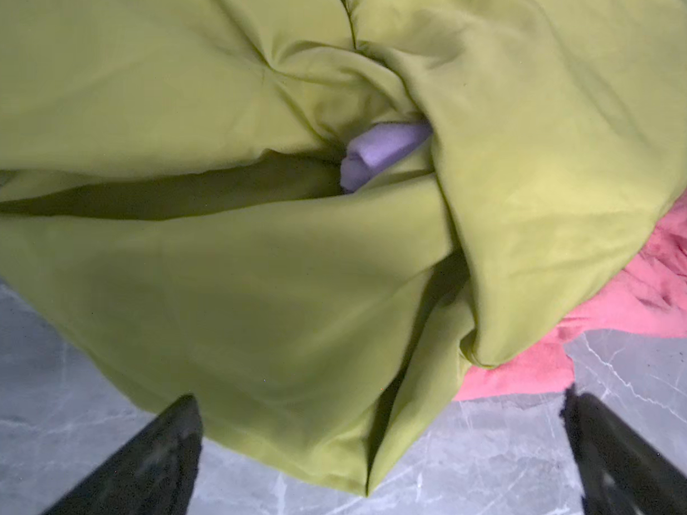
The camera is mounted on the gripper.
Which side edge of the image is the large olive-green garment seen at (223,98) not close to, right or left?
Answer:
Right
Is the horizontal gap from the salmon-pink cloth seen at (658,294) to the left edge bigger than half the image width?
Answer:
Yes
